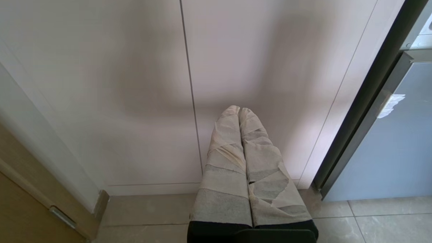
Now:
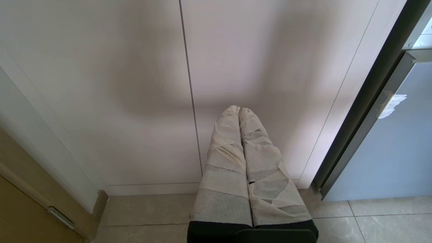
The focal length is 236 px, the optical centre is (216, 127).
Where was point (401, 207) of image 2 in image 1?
[401, 207]
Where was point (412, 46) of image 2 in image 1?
[410, 46]
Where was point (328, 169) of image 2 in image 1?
[328, 169]
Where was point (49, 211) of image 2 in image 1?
[51, 211]
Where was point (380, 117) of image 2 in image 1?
[379, 117]
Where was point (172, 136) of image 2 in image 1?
[173, 136]
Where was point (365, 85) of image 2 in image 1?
[364, 85]
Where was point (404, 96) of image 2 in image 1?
[403, 95]
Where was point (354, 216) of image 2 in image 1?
[354, 216]
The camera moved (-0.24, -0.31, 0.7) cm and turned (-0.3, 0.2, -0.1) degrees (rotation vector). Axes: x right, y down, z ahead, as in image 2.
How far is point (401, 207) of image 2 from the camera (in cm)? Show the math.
Match in image 1: (401, 207)
Lens distortion: small
With the camera's turn undone = (401, 207) rotated by (0.3, -0.2, 0.1) degrees = (399, 206)
Parallax in x = 399 - 401 = -2 px, too small to triangulate
Estimated depth ~ 110.5 cm
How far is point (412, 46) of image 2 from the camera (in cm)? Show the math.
Match in image 1: (410, 46)
Lens distortion: small
With the camera's turn undone = (410, 46) rotated by (0.3, -0.2, 0.1) degrees = (409, 45)
Parallax in x = 409 - 412 = -3 px, too small to triangulate
Estimated depth ~ 60.8 cm
